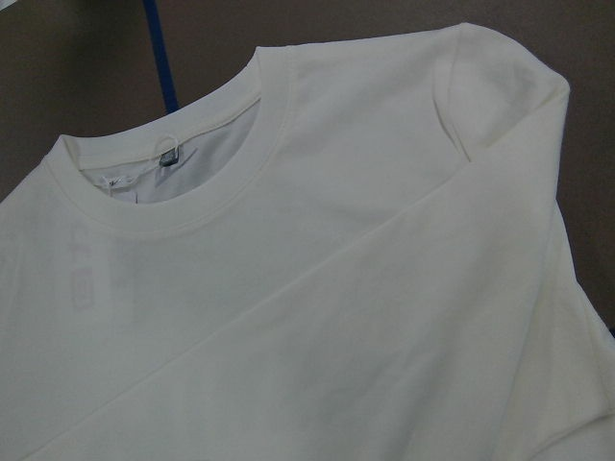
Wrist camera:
Which one is more in the foreground, the point at (199, 45) or the shoulder at (500, 87)?
Answer:
The shoulder at (500, 87).
I need to know: is the point at (241, 221) nearer the camera than the point at (513, 165) is?
Answer:
No.
How far away from the viewer does the point at (368, 402) sit?
Answer:
249 millimetres.
Distance of the point at (309, 256) from the lens?
Answer:
276 millimetres.
How far is the point at (180, 58) from where the picture was taken?
Answer:
334 millimetres.
What's the depth to the point at (443, 42)?
Answer:
280 millimetres.
In three-dimensional space, how far apart are the shoulder at (500, 87) and the point at (443, 42)?
Answer:
47 millimetres.
